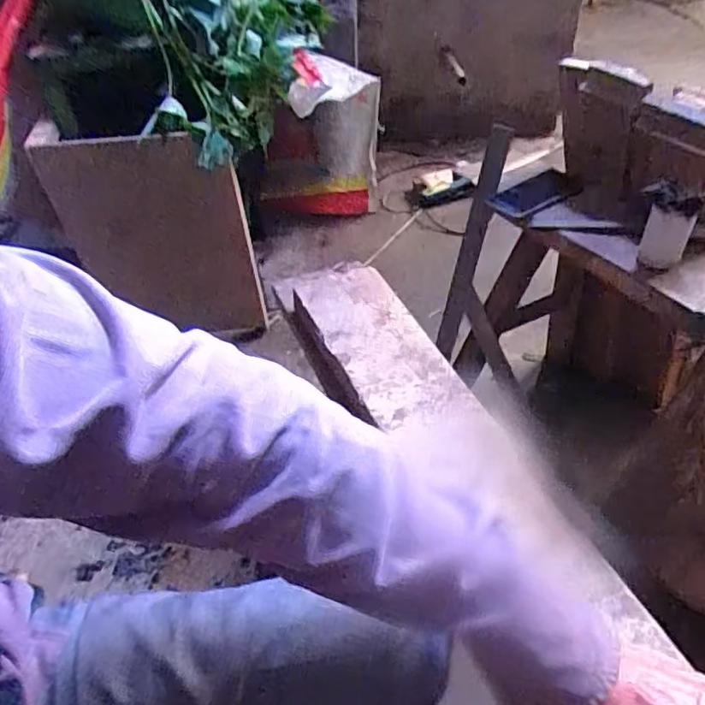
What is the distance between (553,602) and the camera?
14.08 inches

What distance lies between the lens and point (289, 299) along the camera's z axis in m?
0.769

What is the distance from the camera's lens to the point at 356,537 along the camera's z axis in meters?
0.325

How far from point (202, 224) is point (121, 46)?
0.334 meters

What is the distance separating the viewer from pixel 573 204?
929 millimetres

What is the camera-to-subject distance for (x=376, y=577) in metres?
0.328

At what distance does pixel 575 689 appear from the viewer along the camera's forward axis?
1.127ft

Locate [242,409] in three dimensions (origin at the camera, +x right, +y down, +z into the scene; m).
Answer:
(-0.057, 0.029, 0.306)

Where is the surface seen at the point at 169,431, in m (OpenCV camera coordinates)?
(-0.088, 0.038, 0.286)

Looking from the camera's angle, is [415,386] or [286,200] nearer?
[415,386]

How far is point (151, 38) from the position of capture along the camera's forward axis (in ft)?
3.402

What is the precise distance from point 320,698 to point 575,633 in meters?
0.209

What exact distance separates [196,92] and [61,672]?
3.052 feet

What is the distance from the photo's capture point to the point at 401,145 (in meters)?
2.123

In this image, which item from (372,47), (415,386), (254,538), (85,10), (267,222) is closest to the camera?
(254,538)

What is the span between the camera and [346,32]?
1555 mm

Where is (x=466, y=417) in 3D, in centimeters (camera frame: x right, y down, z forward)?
(11.2, 6.4, 58.0)

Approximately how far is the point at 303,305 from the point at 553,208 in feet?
1.547

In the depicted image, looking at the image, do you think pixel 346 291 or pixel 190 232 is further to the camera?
pixel 190 232

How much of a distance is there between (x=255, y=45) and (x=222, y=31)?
0.061 m

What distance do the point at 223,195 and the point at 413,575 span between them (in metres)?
0.922

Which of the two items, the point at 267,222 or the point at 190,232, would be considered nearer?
the point at 190,232

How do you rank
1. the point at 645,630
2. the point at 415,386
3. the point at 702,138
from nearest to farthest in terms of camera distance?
the point at 645,630 → the point at 415,386 → the point at 702,138
